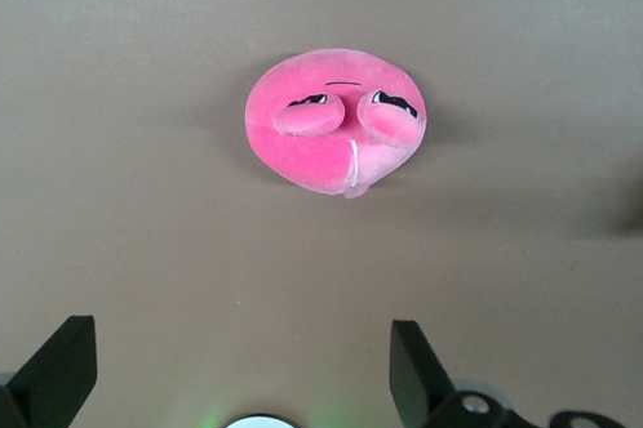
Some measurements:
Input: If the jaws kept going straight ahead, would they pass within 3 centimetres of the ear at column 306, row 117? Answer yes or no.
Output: No
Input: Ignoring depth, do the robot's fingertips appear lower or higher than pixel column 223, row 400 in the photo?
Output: Higher
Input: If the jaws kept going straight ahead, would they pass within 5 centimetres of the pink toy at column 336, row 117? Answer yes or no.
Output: No
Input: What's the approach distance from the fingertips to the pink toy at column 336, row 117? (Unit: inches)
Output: 10.3
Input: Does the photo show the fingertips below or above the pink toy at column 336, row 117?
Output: Below
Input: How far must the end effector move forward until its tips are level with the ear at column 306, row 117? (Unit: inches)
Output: 10.3
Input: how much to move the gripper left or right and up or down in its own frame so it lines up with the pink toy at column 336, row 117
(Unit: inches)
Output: right 2.4, up 3.0
